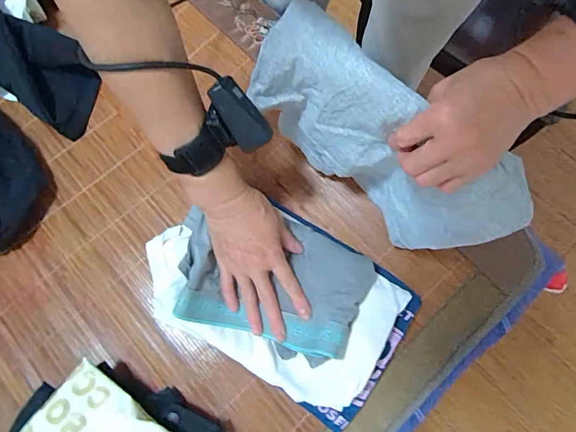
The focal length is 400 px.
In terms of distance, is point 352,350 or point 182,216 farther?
point 182,216

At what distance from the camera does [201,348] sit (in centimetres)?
49.7

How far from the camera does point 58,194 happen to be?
1.820 feet

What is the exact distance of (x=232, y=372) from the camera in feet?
1.610

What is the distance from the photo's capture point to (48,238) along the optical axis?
536 millimetres

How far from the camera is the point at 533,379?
971 millimetres

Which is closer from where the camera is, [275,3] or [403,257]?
[403,257]

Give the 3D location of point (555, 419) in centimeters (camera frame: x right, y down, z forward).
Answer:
(62.6, 47.6, 94.6)

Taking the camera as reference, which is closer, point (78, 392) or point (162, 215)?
point (78, 392)

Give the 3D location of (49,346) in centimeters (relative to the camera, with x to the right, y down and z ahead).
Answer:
(-30.0, 16.4, 50.2)

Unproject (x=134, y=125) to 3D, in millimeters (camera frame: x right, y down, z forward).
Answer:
(-227, -135, 584)

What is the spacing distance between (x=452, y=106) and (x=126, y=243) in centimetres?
43.1

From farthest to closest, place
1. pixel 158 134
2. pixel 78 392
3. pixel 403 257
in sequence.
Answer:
pixel 403 257, pixel 78 392, pixel 158 134

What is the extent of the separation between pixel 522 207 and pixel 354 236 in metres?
0.212

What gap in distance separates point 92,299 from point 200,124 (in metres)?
0.296

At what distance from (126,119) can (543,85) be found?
0.521 meters

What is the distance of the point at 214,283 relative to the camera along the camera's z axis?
1.531ft

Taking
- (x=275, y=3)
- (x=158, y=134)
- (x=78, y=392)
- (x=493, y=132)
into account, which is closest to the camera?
(x=493, y=132)

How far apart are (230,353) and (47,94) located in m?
0.443

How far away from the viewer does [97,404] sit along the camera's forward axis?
0.428 meters

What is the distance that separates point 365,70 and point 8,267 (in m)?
0.514

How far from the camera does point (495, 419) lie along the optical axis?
0.942 metres

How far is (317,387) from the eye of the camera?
0.440 m
